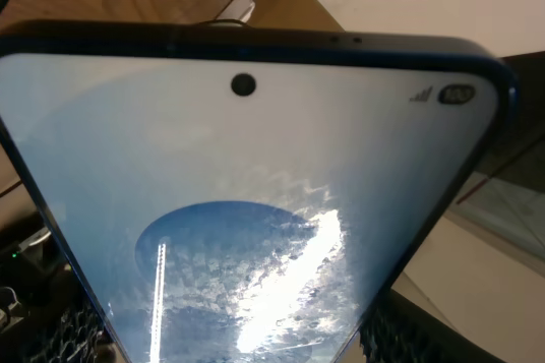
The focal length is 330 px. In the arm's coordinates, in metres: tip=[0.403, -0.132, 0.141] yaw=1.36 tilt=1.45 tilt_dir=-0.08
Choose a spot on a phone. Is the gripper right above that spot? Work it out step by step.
Phone: at (244, 159)
Where the gripper would land: left of the image
Error right in the image ≈ 0.036 m
Error up in the image ≈ 0.027 m
Image right, in the arm's axes = (cos(yaw), sin(yaw)) = (cos(1.36), sin(1.36)) = (0.209, 0.978)
Image up, in the arm's axes = (-sin(yaw), cos(yaw)) = (-0.978, 0.209)
Move = error right * image right + error up * image up = 0.036 * (0.209, 0.978) + 0.027 * (-0.978, 0.209) = (-0.019, 0.041) m
Target = tip + move = (0.403, -0.132) + (-0.019, 0.041) = (0.384, -0.091) m
Distance to move = sqrt((-0.019)^2 + 0.041^2) = 0.045 m
Lined up (within 0.02 m)? 0.045 >= 0.02, so no
